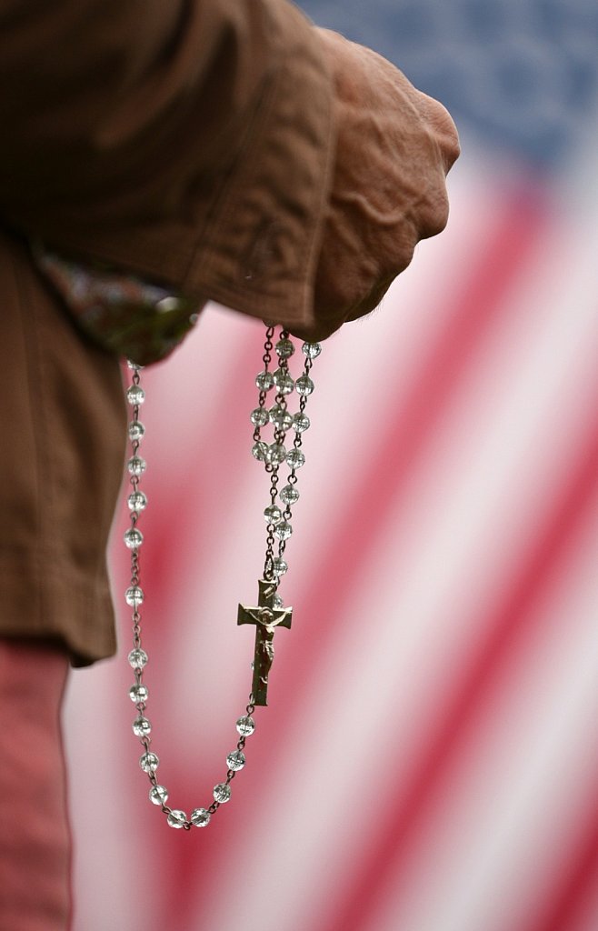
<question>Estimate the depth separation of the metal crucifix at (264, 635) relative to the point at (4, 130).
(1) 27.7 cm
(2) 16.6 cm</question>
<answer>2</answer>
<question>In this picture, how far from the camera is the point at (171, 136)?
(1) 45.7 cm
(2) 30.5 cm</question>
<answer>1</answer>
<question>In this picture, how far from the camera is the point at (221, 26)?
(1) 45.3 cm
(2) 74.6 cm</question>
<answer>1</answer>
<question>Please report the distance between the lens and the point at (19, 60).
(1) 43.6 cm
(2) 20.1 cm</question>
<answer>1</answer>
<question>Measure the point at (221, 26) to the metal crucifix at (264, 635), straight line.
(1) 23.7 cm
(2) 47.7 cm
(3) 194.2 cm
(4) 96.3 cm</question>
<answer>1</answer>
